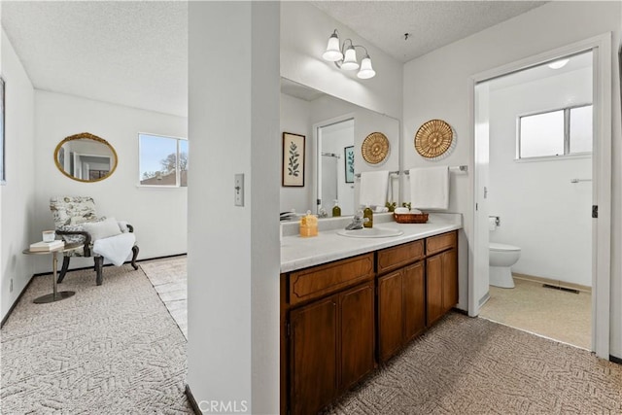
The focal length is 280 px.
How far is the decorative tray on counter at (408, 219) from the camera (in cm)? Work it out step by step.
Edges: (393, 218), (428, 218)
Physical size ~ 34.2 cm
Apparent size = 428 - 393 = 35 px
Depth = focal length * physical size / apparent size = 280 * 34.2 / 35 = 273.6 cm
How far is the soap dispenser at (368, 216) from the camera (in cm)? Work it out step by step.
Edges: (368, 205), (368, 228)
Physical size ~ 18.2 cm
Apparent size = 228 - 205 = 23 px
Depth = focal length * physical size / apparent size = 280 * 18.2 / 23 = 221.6 cm
